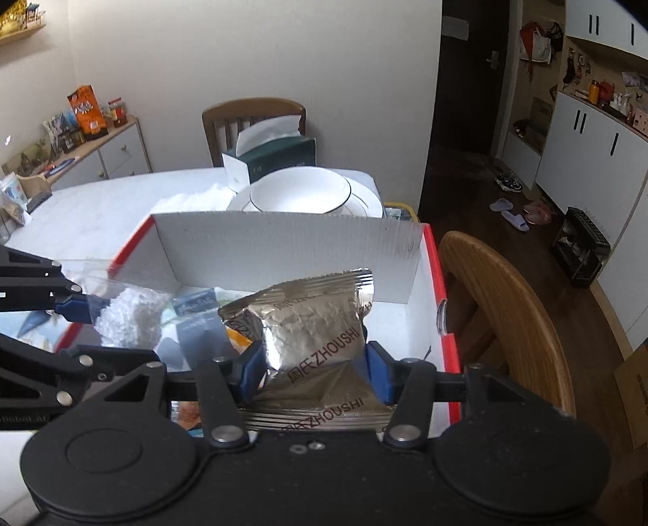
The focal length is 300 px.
<question>I need the actual distance from the point at <436, 164> to the point at <360, 472>, not the on-screen one.</question>
<answer>About 2631 millimeters</answer>
<question>How far is the point at <436, 164> from where the picture was taken?</question>
<answer>About 2275 millimeters</answer>
<question>What's the camera's distance to the point at <282, 103>?</question>
<answer>About 967 millimeters</answer>
<question>Report the depth difference of the point at <194, 392> with respect to the point at <360, 472>.</question>
<answer>About 35 millimeters</answer>
<question>Between the point at <386, 290> and the point at <446, 159>, which is at greater depth?</question>
<answer>The point at <446, 159></answer>
<question>need distance the point at <282, 103> to the point at <386, 290></question>
<answer>About 942 millimeters</answer>
<question>At what distance from the camera does the point at <97, 131> appear?</question>
<answer>About 902 millimeters</answer>
